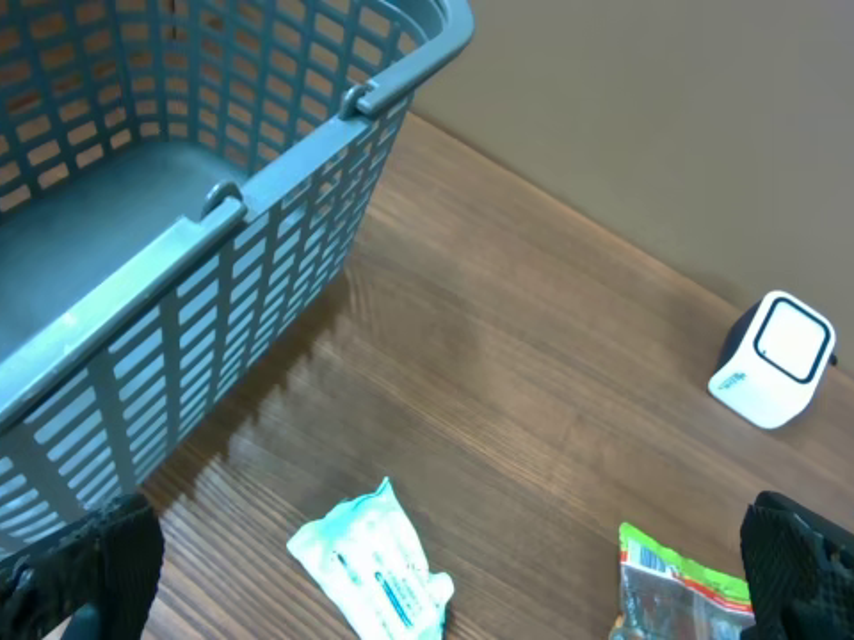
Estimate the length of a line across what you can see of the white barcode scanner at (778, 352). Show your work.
Physical size ≈ 13.9 cm
Edge pixels: (739, 412), (809, 307)
Size in pixels = √((809 - 739)² + (412 - 307)²) = 126 px
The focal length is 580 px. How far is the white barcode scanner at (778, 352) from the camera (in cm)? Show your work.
Depth = focal length · physical size / size in pixels = 580 · 13.9 / 126 = 64.0 cm
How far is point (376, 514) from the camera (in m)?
0.421
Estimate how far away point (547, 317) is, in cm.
62.6
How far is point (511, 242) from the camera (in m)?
0.678
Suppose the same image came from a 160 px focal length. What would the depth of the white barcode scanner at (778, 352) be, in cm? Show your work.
Depth = focal length · physical size / size in pixels = 160 · 13.9 / 126 = 17.7 cm
